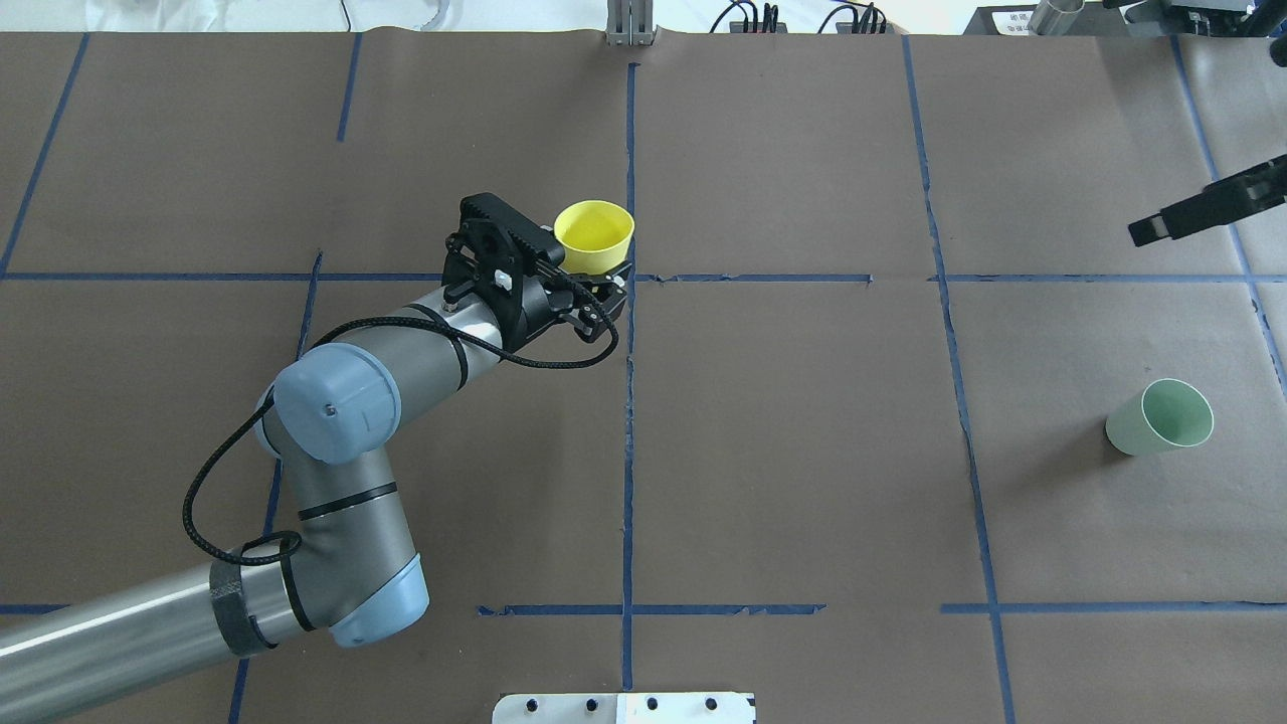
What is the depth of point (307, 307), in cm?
88.2
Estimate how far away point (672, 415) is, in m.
0.830
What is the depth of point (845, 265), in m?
0.903
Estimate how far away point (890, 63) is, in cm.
102.3
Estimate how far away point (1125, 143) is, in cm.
97.8
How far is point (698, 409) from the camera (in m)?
0.833
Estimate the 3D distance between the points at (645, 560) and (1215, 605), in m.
0.620
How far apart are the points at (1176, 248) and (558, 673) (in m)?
0.937
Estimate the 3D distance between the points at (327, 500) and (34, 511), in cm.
51.8
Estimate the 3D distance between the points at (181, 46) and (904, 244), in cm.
106.4
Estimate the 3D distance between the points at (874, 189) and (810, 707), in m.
0.641
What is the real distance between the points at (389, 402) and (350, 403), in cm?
2.7
